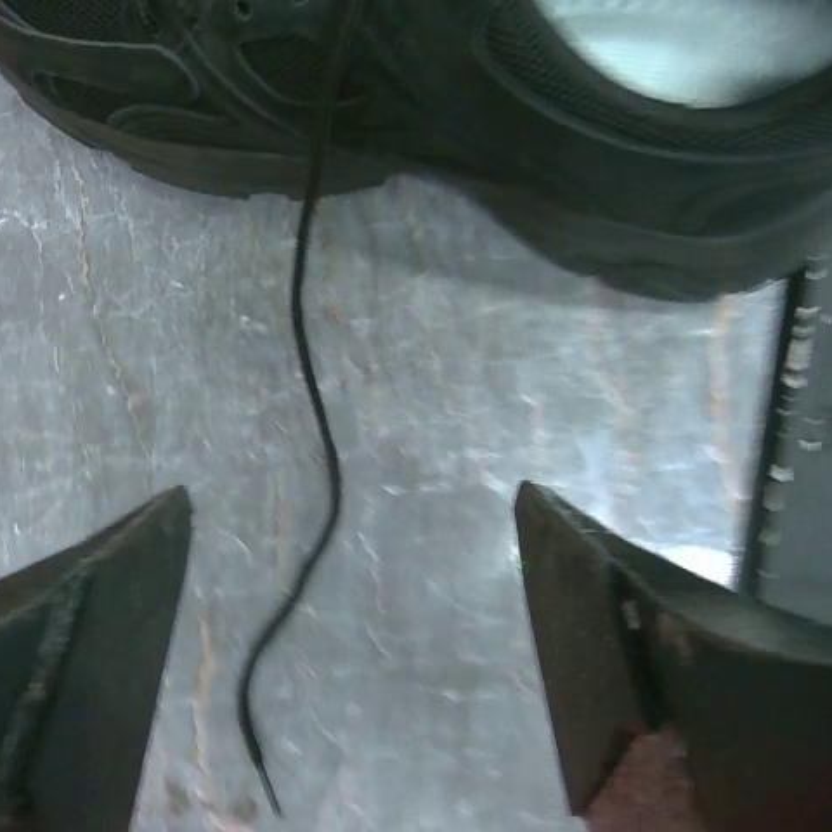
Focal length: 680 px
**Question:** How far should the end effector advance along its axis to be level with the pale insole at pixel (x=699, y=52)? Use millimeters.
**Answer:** Roughly 107 mm.

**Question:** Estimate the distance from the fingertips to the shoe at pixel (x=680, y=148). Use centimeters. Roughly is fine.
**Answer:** Roughly 10 cm.

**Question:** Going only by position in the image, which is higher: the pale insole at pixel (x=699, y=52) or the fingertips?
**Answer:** The pale insole at pixel (x=699, y=52).

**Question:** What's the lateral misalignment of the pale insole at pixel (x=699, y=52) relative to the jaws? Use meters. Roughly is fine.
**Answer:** Right 0.09 m.

